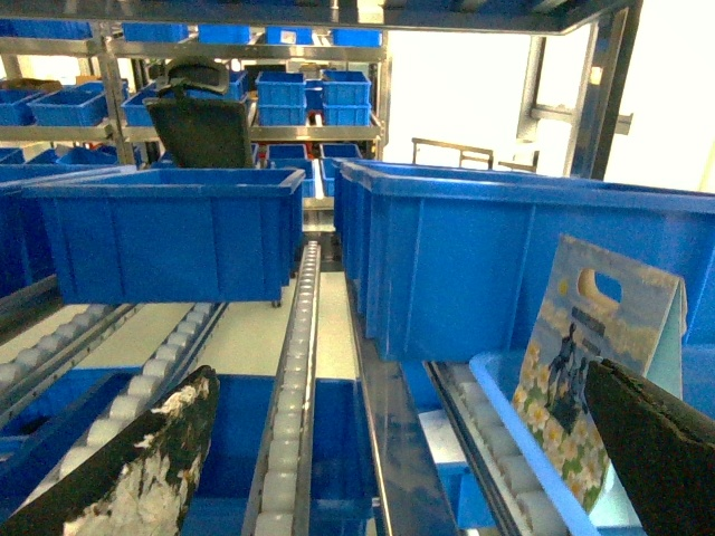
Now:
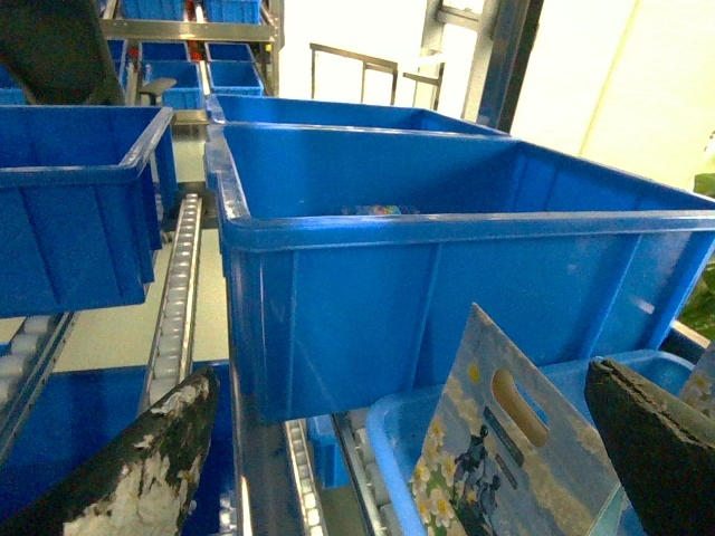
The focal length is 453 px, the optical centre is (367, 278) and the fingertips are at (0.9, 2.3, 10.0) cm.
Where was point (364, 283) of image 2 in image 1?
[472, 234]
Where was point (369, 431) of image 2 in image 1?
[474, 372]
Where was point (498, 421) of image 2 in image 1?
[583, 311]
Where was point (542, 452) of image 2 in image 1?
[618, 312]
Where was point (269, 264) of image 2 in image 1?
[402, 209]
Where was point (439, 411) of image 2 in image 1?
[535, 334]
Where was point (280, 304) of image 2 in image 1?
[407, 243]
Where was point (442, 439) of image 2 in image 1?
[538, 355]
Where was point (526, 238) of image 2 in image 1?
[611, 208]
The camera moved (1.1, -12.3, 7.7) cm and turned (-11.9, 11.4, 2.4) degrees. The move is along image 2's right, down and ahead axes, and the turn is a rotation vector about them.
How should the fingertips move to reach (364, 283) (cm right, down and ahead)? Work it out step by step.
In image 1: (472, 234)
Lens distortion: small
Corrected for the turn = (472, 234) rotated by (11.9, -11.4, -2.4) degrees = (378, 135)
Shift in y = 135 - 283 = -148 px
Pixels from centre = 135 - 278 = -143 px
Depth = (focal length × move down - pixels from centre × move ahead) / shift = (453 × (-12.3) - (-143) × 7.7) / (-148) = (-5571.9 - (-1101.1)) / (-148) = -4470.8 / (-148) = 30.2 cm
Right of the camera = (x - centre x) × depth / focal length = (364 - 367) × 30.2 / 453 = -0.2 cm
Down from the camera = (y - centre y) × depth / focal length = (283 - 278) × 30.2 / 453 = 0.3 cm
From the fingertips = (right, down, depth) - fingertips = (-0.2, 0.3, 30.2) - (0.9, 2.3, 10.0) = (-1.1, -2.0, 20.2) cm
If I closed now, would that point be between the fingertips? no
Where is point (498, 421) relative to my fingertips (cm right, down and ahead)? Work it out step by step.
In image 1: (583, 311)
Lens distortion: small
Corrected for the turn = (583, 311) rotated by (11.9, -11.4, -2.4) degrees = (481, 210)
Shift in y = 210 - 421 = -211 px
Pixels from centre = 210 - 278 = -68 px
Depth = (focal length × move down - pixels from centre × move ahead) / shift = (453 × (-12.3) - (-68) × 7.7) / (-211) = (-5571.9 - (-523.6)) / (-211) = -5048.3 / (-211) = 23.9 cm
Right of the camera = (x - centre x) × depth / focal length = (498 - 367) × 23.9 / 453 = 6.9 cm
Down from the camera = (y - centre y) × depth / focal length = (421 - 278) × 23.9 / 453 = 7.5 cm
From the fingertips = (right, down, depth) - fingertips = (6.9, 7.5, 23.9) - (0.9, 2.3, 10.0) = (6.0, 5.2, 13.9) cm
If I closed now, would that point be between the fingertips? no
